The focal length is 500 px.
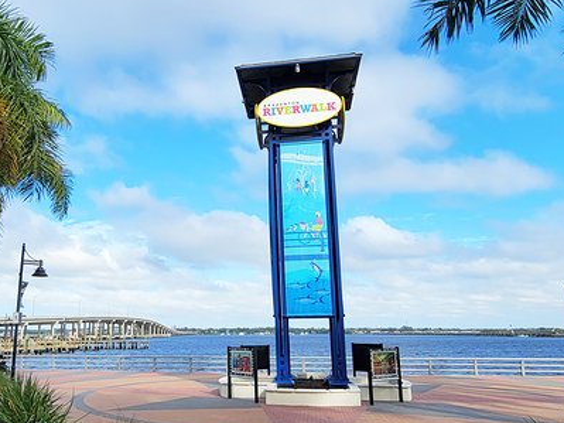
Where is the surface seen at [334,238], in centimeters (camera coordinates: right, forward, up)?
(150, 1475, -81)

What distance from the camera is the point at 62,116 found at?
1788cm

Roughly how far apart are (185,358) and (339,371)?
39.0ft

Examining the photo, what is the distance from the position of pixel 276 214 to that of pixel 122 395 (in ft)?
24.3

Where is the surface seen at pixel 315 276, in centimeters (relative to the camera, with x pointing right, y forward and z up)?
(96, 1461, -193)

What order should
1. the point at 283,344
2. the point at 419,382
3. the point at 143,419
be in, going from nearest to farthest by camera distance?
the point at 143,419, the point at 283,344, the point at 419,382

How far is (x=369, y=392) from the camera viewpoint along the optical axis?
44.0 feet

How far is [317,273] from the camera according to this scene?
48.0 feet

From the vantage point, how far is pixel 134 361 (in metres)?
24.4

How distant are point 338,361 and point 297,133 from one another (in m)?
7.12

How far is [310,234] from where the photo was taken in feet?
49.0

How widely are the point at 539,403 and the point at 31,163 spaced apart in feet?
45.5

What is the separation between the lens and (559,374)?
2553cm

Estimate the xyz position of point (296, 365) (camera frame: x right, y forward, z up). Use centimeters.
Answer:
(63, 2354, -738)

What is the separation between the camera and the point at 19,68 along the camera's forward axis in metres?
9.78

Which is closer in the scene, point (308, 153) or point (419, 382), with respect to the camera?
point (308, 153)

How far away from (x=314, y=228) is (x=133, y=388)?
8.73 m

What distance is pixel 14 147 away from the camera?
9.23 m

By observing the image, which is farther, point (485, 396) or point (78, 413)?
point (485, 396)

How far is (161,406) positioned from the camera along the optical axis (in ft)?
41.3

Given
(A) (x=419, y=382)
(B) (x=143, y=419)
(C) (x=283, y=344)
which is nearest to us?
(B) (x=143, y=419)

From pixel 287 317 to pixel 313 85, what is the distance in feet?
24.4
